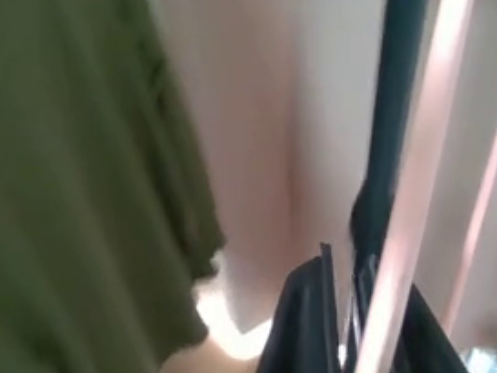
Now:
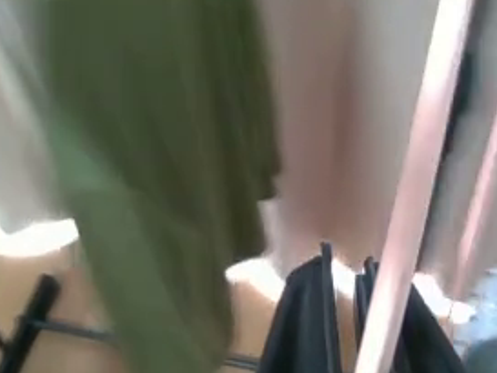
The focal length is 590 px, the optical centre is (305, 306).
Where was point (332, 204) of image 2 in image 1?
[294, 260]
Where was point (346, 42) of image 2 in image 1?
[297, 108]
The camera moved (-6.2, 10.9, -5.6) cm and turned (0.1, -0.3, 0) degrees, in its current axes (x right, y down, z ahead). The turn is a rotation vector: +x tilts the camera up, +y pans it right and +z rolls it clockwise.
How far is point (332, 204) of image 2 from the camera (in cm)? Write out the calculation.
Match in image 1: (294, 260)
Lens distortion: small
With the camera's turn undone = (294, 260) rotated by (-0.1, 0.3, 0) degrees = (297, 261)
Parallax in y = 261 - 204 = 57 px
Pixels from centre = 261 - 306 = -45 px
Depth = (focal length * move down - pixels from centre * move ahead) / parallax = (590 * 10.9 - (-45) * (-5.6)) / 57 = (6431 - 252) / 57 = 6179 / 57 = 108.4 cm
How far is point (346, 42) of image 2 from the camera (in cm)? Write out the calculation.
Match in image 1: (297, 108)
Lens distortion: small
With the camera's turn undone = (297, 108) rotated by (-0.1, 0.3, 0) degrees = (300, 109)
Parallax in y = 109 - 42 = 67 px
Pixels from centre = 109 - 306 = -197 px
Depth = (focal length * move down - pixels from centre * move ahead) / parallax = (590 * 10.9 - (-197) * (-5.6)) / 67 = (6431 - 1103.2) / 67 = 5327.8 / 67 = 79.5 cm
